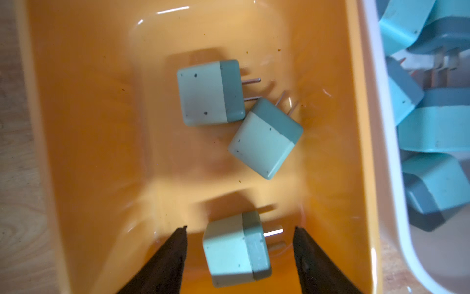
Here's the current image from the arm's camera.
Prompt: how far left-right is the yellow tray located at [101, 127] relative to the hand
In inches, please. No need to be exact.
Response: Probably 4 inches to the left.

Prompt: As seen by the hand camera, should the hand move up or down to line up on the yellow tray located at [101, 127]?
Response: In the picture, up.

Prompt: am I lined up on the mint green plug located at [233, 251] to within 0.58 inches
Response: no

